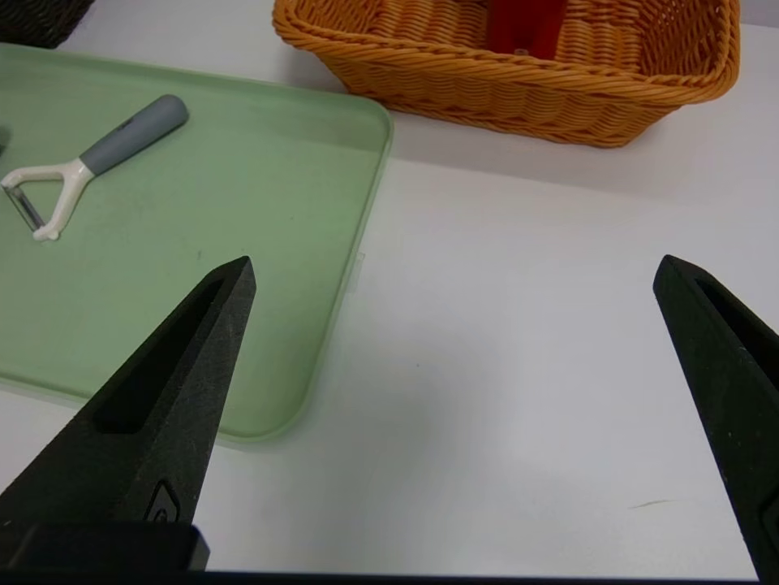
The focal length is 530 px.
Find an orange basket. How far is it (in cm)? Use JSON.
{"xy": [533, 90], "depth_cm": 33.8}
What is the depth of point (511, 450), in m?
0.300
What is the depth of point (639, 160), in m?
0.391
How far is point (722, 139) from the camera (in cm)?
39.8
